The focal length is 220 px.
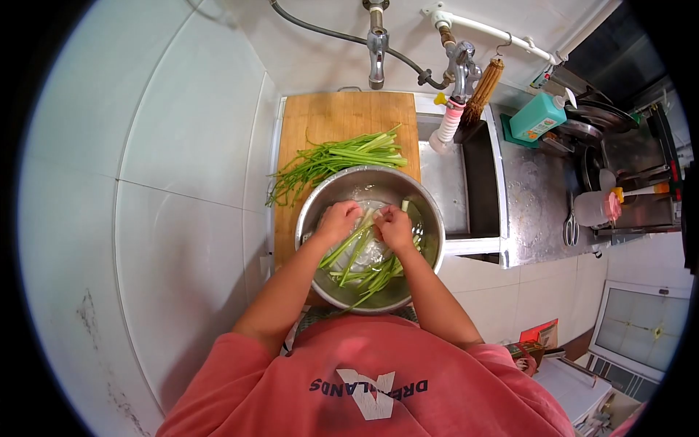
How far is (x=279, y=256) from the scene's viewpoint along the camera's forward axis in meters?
0.53

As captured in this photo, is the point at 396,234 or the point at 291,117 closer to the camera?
the point at 396,234

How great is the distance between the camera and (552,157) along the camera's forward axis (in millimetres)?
562

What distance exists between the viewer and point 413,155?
53.2 centimetres

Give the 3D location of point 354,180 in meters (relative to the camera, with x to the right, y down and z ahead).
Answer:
(-0.013, -0.084, 0.489)

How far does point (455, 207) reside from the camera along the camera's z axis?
733 mm

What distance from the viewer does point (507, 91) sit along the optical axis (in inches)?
19.61

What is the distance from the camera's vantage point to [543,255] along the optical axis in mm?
530

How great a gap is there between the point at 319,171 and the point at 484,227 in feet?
1.75

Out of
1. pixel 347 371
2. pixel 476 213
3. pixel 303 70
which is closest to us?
pixel 347 371

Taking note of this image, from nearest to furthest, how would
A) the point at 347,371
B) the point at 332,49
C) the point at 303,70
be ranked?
the point at 347,371 < the point at 332,49 < the point at 303,70

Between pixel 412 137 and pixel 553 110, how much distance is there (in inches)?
16.02

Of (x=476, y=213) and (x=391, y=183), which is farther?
(x=476, y=213)

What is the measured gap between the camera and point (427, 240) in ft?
1.58

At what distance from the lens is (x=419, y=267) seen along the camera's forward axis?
376 mm

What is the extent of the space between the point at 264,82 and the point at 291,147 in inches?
7.70

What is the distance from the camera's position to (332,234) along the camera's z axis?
0.43 meters

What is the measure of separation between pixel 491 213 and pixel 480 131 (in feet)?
0.88

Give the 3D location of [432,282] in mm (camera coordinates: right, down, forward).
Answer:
(122, 108, 353)

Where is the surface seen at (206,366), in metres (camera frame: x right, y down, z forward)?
(-0.191, 0.184, 0.181)

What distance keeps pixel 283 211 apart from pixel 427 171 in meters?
0.51

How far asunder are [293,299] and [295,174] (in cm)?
30.5

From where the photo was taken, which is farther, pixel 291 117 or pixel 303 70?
pixel 291 117
